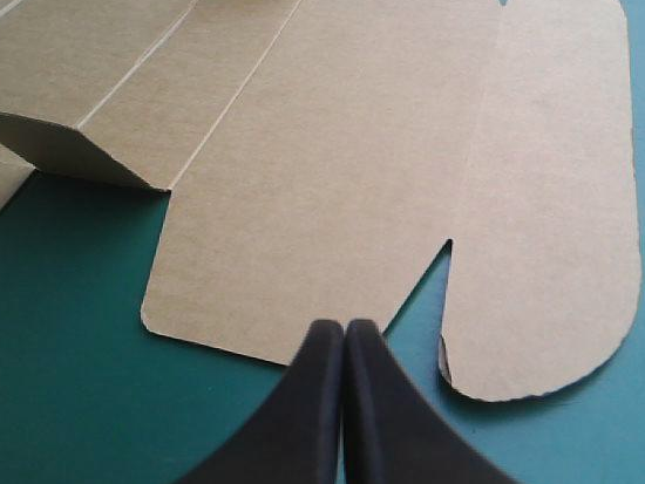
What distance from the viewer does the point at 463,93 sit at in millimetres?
420

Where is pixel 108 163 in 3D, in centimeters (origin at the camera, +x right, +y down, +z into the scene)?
(-12.4, -4.6, 33.7)

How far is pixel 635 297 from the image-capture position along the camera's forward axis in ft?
0.990

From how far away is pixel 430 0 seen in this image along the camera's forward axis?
50.4cm

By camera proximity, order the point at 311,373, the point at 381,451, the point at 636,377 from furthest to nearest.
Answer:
the point at 636,377 > the point at 311,373 > the point at 381,451

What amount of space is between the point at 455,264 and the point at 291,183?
4.56 inches

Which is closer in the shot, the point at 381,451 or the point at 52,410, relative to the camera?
the point at 381,451

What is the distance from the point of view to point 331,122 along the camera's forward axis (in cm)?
40.4

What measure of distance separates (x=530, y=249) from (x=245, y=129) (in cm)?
20.6

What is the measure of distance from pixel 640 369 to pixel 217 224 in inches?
9.31

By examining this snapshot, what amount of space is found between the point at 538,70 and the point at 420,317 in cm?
24.1

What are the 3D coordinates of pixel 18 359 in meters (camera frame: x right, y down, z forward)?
(-0.153, 0.059, 0.302)

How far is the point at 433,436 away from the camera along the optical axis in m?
0.079

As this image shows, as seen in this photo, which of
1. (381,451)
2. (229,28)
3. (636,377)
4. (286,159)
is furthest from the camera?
(229,28)

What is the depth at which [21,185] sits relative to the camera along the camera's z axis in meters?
0.382

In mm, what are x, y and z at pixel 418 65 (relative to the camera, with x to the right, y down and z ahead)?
(75, -138, 445)

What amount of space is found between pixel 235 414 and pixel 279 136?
0.195 metres

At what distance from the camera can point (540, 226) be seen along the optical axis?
0.335m

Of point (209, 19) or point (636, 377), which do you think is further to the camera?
point (209, 19)

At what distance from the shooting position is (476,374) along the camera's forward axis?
0.920 ft

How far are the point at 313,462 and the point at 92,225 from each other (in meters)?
0.320

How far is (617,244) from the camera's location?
32.5 centimetres
